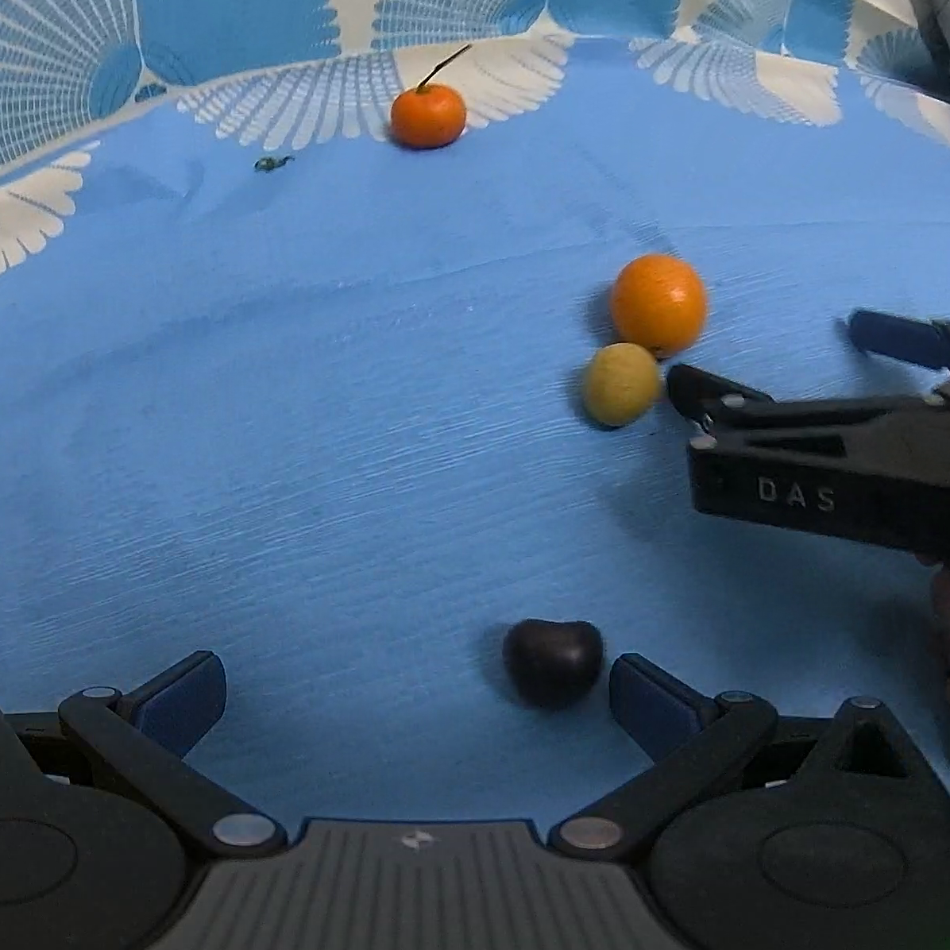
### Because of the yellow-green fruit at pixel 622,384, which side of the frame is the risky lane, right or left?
Right

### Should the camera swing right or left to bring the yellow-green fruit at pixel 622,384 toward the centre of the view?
Right

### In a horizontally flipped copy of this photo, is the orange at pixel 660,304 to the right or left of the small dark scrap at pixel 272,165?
Left

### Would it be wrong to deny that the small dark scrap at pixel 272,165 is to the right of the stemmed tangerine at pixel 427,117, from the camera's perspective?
No

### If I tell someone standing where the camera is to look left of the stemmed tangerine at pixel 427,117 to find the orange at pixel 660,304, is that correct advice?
No

